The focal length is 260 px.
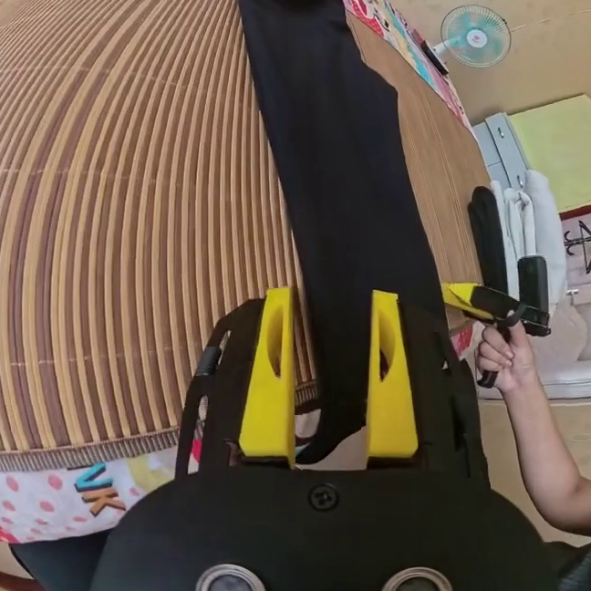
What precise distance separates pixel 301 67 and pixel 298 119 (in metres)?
0.08

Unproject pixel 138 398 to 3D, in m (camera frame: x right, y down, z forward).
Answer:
(-0.074, 0.046, 0.103)

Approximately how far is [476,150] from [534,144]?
1198 mm

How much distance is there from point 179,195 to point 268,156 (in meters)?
0.08

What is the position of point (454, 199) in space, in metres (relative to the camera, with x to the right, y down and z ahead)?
(0.340, -0.214, 0.466)

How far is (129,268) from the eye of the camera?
0.369 ft

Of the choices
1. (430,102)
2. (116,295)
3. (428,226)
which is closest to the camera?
(116,295)

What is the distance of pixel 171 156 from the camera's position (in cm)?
13.2

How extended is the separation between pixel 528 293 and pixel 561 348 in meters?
2.20

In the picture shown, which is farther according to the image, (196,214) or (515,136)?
(515,136)

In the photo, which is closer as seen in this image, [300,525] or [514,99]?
[300,525]

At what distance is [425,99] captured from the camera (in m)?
0.52

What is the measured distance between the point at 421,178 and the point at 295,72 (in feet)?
0.89

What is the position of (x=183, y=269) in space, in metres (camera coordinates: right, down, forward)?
(-0.059, -0.013, 0.129)

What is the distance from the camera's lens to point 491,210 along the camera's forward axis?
0.49 metres

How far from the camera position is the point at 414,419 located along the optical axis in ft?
0.21

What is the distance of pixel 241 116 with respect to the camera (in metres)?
0.17

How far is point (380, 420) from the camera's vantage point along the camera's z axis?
0.215 ft

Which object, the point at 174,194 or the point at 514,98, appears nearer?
the point at 174,194

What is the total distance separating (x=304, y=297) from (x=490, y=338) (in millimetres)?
256

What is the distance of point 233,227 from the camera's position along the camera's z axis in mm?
150

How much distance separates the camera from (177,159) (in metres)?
0.13

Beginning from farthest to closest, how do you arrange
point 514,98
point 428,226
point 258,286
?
point 514,98 > point 428,226 > point 258,286
